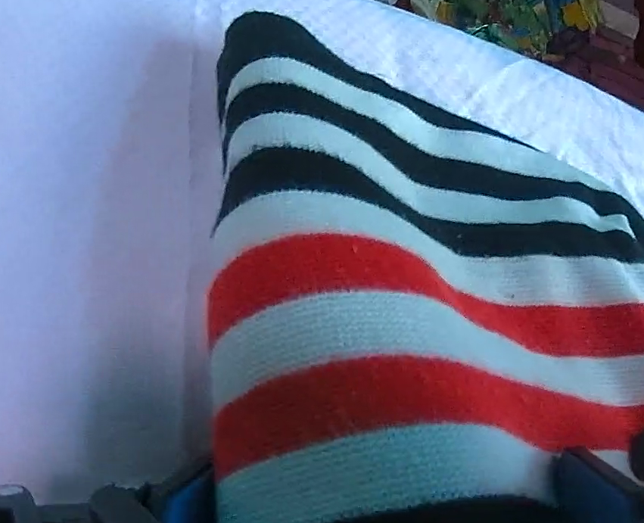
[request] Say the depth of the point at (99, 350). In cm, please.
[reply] 15
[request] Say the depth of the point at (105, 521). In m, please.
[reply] 0.08
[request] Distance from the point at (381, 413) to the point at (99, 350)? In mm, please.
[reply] 88
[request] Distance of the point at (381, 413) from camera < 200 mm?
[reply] yes
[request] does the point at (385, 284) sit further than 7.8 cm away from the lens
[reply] yes
